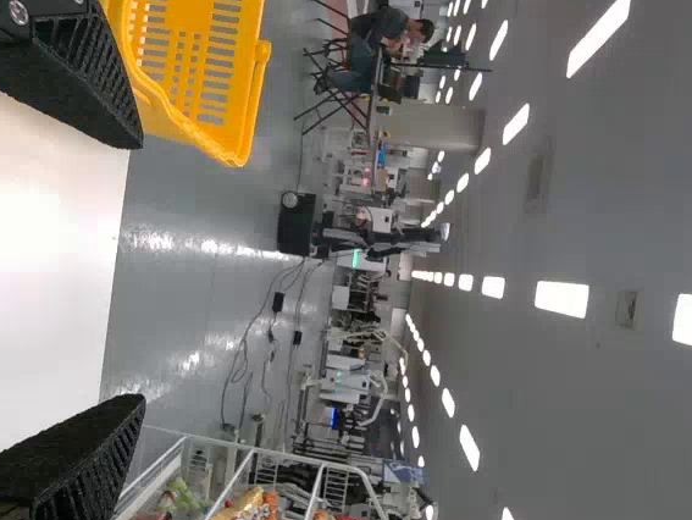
1. Depth-wise, pixel (619, 95) or pixel (505, 436): which comes first? Answer in JSON.
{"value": "pixel (619, 95)"}
2. If you stretched a string from pixel (97, 341) straight to pixel (226, 228), how long would it be? (in metres) Answer in JSON.
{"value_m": 2.61}
3. How far are pixel (332, 169) and pixel (72, 139) from each other? (in metres) Answer in JSON.
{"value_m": 6.72}
